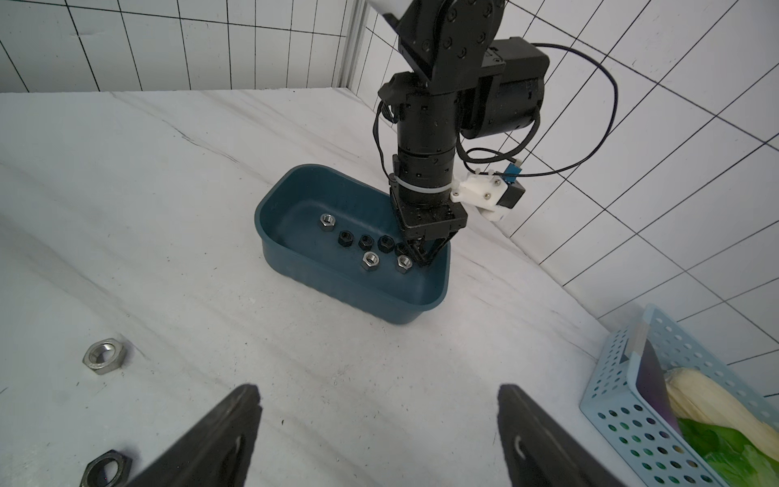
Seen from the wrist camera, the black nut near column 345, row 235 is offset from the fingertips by 55 millimetres left.
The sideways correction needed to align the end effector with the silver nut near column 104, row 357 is 246 millimetres left.
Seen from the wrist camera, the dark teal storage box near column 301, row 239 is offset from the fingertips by 114 millimetres left.
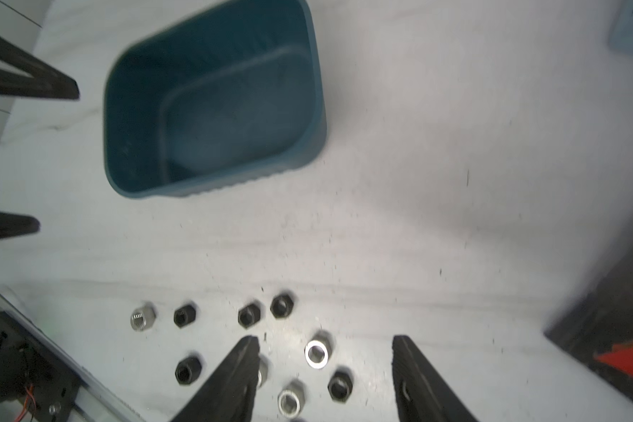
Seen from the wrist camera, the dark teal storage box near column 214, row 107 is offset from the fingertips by 145 millimetres left.
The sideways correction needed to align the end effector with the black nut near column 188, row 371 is 157 millimetres left.
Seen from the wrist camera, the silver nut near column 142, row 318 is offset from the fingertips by 226 millimetres left.
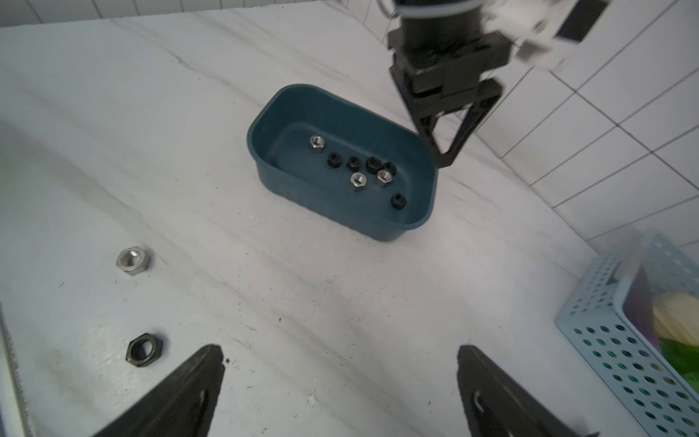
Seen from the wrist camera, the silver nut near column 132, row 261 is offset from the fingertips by 224 millimetres left.
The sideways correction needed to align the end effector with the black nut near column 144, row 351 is 183 millimetres left.
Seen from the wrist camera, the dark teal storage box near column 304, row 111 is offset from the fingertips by 61 millimetres left.
